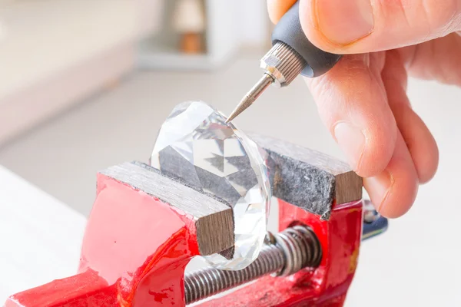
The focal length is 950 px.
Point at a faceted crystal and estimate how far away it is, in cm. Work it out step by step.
Location: (218, 172)
Edges: (178, 106), (261, 247)
Apparent size = sqrt((261 - 178)^2 + (247 - 106)^2) = 164 px
Actual size ≈ 4.9 cm
Depth = focal length * actual size / apparent size = 950 * 4.9 / 164 = 28.4 cm
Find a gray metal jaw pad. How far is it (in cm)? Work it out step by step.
Location: (187, 202)
Edges: (116, 165), (233, 239)
Apparent size = sqrt((233 - 116)^2 + (239 - 165)^2) = 138 px
Actual size ≈ 3.8 cm
Depth = focal length * actual size / apparent size = 950 * 3.8 / 138 = 26.2 cm
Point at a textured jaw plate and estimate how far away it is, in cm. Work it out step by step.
Location: (309, 176)
Edges: (248, 135), (358, 199)
Apparent size = sqrt((358 - 248)^2 + (199 - 135)^2) = 127 px
Actual size ≈ 3.9 cm
Depth = focal length * actual size / apparent size = 950 * 3.9 / 127 = 29.2 cm
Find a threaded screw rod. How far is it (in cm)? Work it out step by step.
Location: (267, 262)
Edges: (184, 293), (318, 241)
Apparent size = sqrt((318 - 184)^2 + (293 - 241)^2) = 144 px
Actual size ≈ 4.5 cm
Depth = focal length * actual size / apparent size = 950 * 4.5 / 144 = 29.7 cm
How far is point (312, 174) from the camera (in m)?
0.29
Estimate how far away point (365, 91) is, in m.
0.33
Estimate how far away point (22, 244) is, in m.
0.33
